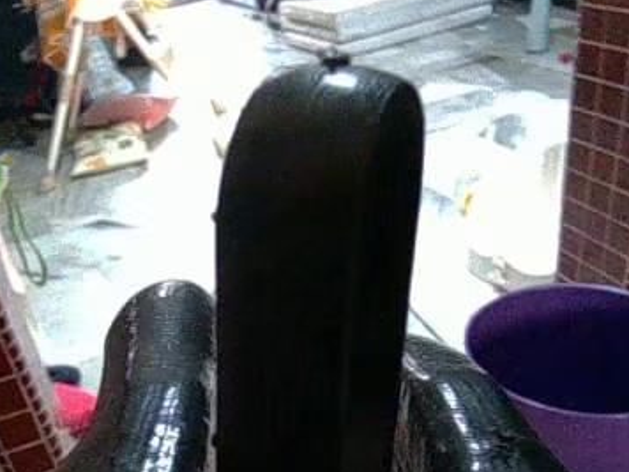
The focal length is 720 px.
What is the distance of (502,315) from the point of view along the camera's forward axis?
976 mm

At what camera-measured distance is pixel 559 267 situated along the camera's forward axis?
1.286m

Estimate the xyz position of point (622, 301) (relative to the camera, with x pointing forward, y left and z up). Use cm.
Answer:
(97.4, -39.7, -8.7)

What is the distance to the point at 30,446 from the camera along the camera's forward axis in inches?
31.57

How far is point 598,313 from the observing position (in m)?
0.996

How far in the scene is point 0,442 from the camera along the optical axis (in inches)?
30.88

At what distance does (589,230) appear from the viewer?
118.5 cm

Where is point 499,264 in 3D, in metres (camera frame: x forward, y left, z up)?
(1.504, -0.369, -0.060)

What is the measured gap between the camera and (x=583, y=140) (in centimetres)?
114.9

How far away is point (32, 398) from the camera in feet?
2.565

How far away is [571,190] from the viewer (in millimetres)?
1203

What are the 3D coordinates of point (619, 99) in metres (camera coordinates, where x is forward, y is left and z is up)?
(1.058, -0.414, 0.183)
